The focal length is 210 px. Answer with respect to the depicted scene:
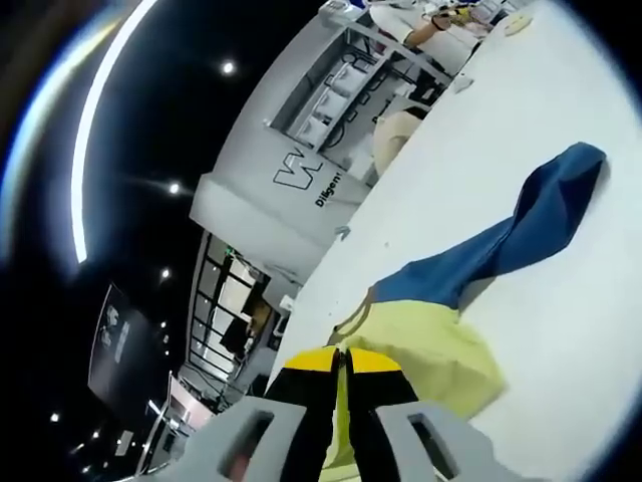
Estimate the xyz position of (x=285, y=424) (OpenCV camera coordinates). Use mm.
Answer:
(-14, 51, 47)

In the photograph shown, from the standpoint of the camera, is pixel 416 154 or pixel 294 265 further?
pixel 294 265

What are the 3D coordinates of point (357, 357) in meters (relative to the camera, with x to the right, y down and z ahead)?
(0.012, 0.053, 0.096)

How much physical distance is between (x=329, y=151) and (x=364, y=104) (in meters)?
0.739

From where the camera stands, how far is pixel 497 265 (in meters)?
0.162

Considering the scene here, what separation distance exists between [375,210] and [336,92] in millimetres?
1707

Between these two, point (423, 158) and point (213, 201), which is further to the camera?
point (213, 201)

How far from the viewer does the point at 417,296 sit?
26.2cm

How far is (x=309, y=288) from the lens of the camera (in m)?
1.032

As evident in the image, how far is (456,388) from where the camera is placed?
0.434 feet

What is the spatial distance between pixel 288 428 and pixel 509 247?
0.692ft

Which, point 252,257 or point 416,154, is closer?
point 416,154

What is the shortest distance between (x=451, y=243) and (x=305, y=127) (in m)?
2.011

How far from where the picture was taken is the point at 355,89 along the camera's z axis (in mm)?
1572

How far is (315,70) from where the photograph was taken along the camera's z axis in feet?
5.418

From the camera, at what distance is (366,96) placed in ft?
6.655

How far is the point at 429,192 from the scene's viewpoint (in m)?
0.404

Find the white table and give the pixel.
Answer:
(562, 331)
